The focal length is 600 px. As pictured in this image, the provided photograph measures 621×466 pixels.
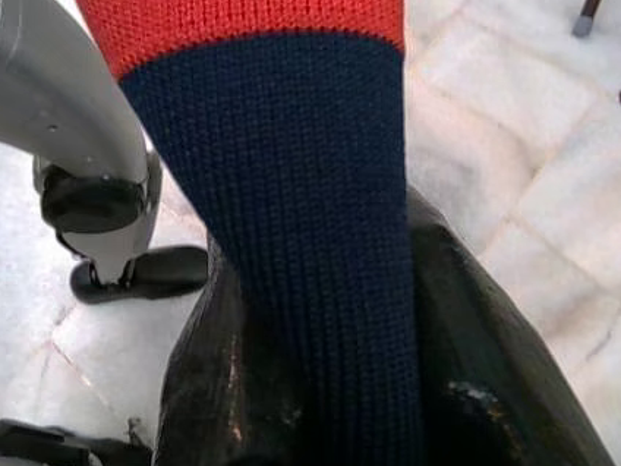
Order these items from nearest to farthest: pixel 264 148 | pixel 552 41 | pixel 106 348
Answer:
pixel 264 148 → pixel 106 348 → pixel 552 41

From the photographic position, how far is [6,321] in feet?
2.369

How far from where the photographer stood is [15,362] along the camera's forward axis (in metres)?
0.706

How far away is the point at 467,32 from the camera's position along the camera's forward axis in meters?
0.919

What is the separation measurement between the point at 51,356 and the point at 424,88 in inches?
25.09

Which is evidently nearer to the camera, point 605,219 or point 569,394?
point 569,394

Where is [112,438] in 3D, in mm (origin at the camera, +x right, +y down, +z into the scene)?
(-236, 244, 683)

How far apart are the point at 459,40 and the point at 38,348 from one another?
0.742 meters

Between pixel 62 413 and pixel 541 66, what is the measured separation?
827 mm

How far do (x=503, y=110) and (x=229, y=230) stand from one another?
35.28 inches

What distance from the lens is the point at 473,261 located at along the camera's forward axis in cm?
7.8

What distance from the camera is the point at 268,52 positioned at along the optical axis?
0.058m

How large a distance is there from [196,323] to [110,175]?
0.352 meters

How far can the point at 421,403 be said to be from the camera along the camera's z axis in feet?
0.195

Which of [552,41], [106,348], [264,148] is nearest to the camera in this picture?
[264,148]

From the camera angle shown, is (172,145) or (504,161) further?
(504,161)

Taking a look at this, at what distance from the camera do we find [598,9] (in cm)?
94.4

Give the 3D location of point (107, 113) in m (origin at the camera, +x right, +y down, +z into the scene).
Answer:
(-0.126, -0.074, 0.356)

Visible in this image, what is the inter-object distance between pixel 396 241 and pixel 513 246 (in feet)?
2.682

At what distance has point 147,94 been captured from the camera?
0.060 metres

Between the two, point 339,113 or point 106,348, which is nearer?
point 339,113

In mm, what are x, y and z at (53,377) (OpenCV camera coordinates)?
(-318, 178, 705)

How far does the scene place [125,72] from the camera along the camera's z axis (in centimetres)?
6.2
